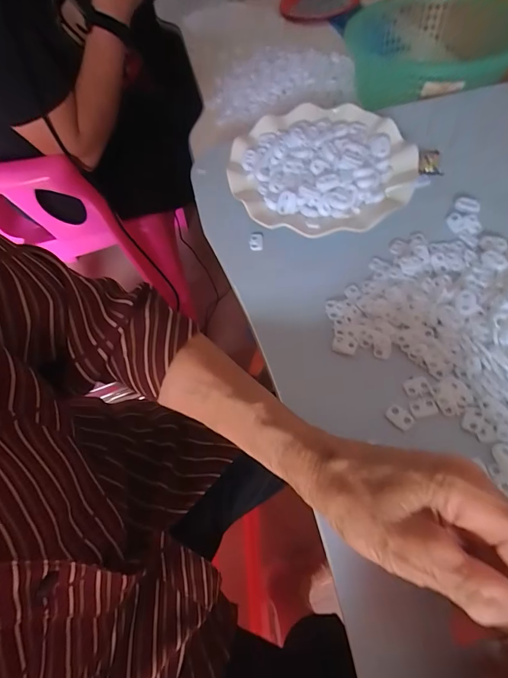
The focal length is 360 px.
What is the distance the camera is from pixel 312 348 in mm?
288

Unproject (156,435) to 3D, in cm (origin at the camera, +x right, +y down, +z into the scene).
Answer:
(-11.0, 10.8, 40.2)

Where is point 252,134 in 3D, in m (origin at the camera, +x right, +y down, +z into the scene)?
(-0.002, -0.220, 0.385)

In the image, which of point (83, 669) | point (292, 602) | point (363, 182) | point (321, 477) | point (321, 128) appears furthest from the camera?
point (292, 602)

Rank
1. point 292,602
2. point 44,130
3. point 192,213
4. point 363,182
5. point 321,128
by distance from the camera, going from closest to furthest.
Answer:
point 363,182 → point 321,128 → point 44,130 → point 292,602 → point 192,213

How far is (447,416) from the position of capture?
0.250 m

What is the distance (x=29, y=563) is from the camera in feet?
0.636

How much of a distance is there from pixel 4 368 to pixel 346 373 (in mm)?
227

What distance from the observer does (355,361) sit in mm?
276

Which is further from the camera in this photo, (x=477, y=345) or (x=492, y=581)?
(x=477, y=345)

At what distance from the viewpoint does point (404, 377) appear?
0.267 m

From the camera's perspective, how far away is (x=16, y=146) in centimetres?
71.0

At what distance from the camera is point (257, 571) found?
742 mm

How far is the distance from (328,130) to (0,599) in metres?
0.440

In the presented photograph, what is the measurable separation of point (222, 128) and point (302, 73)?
0.146 meters

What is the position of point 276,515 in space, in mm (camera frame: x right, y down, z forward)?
(50, 389, 787)

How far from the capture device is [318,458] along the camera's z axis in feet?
0.635

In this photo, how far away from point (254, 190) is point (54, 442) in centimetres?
27.9

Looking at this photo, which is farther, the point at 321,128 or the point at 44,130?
the point at 44,130

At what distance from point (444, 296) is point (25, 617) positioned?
0.349m

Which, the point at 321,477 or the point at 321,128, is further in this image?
the point at 321,128

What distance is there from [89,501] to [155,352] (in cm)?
12.8

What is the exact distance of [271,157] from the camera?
0.365 m
